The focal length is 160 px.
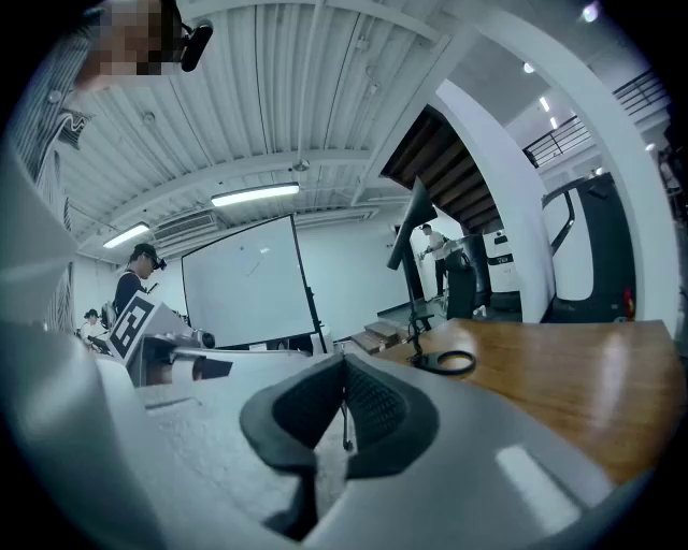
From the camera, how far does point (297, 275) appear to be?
1.16 m

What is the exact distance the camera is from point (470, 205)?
2440 millimetres

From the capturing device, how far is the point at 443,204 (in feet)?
8.45

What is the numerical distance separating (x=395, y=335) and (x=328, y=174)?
2.87m

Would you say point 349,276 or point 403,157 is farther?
point 349,276

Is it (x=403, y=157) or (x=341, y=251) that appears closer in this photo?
(x=403, y=157)

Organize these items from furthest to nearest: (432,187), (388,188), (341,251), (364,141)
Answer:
(341,251), (388,188), (432,187), (364,141)

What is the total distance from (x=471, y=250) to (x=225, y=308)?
10.167ft

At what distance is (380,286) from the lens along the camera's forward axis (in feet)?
12.22

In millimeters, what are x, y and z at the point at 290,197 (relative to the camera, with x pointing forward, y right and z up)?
(2812, -1029, 1469)

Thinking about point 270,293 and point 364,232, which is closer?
point 270,293

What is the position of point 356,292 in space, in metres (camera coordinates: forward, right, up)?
(3.569, 0.248, -0.403)

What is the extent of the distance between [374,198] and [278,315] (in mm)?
2925

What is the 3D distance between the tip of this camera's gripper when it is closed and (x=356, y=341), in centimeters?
318.1

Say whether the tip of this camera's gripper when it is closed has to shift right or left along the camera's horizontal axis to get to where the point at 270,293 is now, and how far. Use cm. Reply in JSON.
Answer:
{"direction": "left", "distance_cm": 55.4}

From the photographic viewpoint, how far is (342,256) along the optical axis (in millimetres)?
3570

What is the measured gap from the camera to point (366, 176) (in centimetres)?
233.4

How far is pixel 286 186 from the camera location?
1.97 metres

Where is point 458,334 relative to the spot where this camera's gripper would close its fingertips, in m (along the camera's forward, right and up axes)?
(0.554, 0.551, -0.236)

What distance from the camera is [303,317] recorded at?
113.0 centimetres

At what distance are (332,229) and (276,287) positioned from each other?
268.8 centimetres

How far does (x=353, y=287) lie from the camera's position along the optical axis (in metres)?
3.56

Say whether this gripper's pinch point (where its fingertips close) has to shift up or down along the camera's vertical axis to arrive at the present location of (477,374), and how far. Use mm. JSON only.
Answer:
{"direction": "down", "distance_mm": 243}

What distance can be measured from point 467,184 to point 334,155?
203.6cm

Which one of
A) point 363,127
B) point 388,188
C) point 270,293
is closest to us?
point 270,293

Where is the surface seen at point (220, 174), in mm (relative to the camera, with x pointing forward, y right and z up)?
(1531, -1544, 1246)

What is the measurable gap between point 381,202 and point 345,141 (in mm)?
1653
